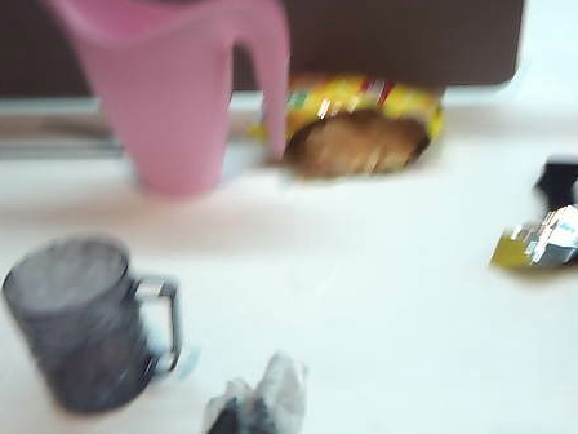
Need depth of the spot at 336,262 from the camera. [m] It's about 0.520 m away.
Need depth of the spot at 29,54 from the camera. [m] It's about 0.793 m away.
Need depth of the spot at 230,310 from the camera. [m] It's about 0.480 m away.
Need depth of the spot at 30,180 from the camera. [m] It's about 0.683 m away.
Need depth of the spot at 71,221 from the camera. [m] It's about 0.606 m away.
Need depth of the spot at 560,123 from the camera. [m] It's about 0.716 m away.
